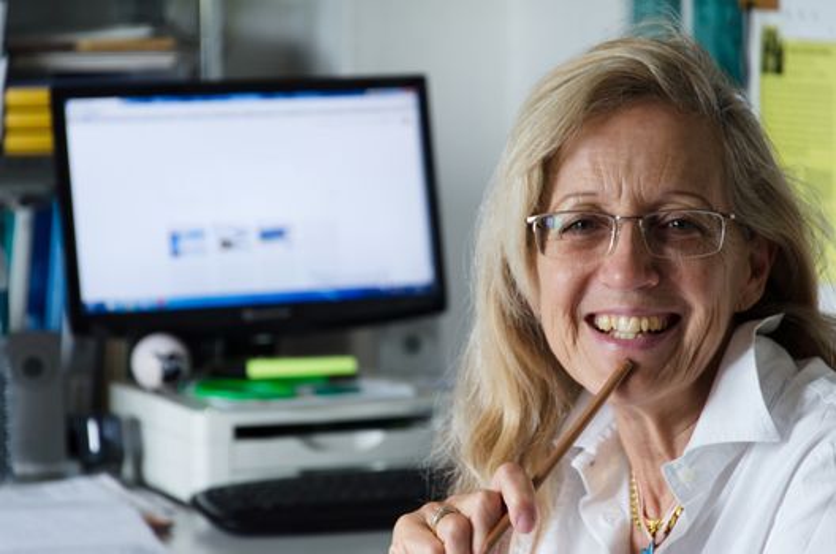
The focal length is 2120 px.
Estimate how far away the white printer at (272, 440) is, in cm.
221.3
